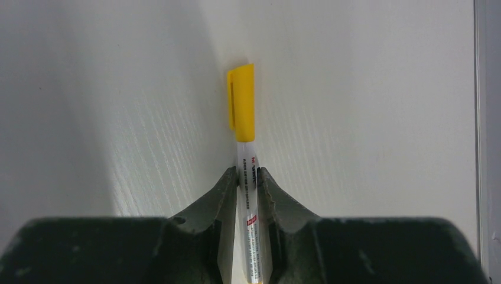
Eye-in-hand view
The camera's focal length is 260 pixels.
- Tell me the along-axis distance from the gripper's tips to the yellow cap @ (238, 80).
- roughly 2.9 cm
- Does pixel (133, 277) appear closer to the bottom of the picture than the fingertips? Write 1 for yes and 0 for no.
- 1
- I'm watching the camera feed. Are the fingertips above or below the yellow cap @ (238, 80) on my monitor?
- below
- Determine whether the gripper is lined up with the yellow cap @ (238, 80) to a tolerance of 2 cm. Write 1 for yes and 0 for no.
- 0
